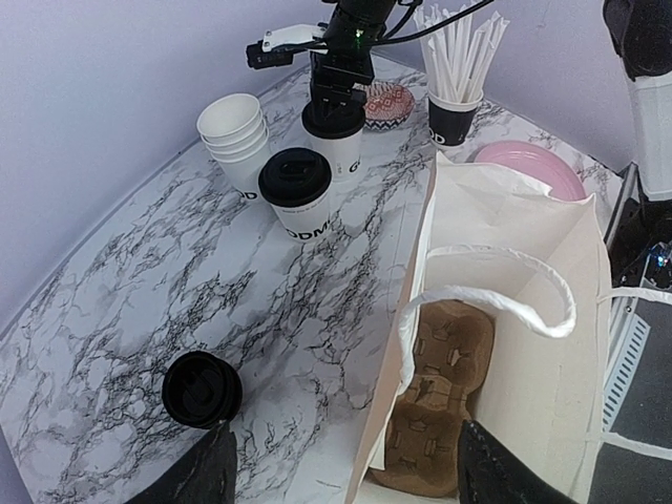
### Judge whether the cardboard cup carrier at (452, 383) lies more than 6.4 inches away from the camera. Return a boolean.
True

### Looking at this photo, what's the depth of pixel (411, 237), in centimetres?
Roughly 49.0 centimetres from the viewpoint.

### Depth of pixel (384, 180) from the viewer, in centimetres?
About 54.5 centimetres.

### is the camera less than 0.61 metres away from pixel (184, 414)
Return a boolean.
True

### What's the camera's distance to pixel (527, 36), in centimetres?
The depth is 52.9 centimetres.

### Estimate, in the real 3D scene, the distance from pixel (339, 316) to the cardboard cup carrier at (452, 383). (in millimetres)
That's roughly 161 millimetres.

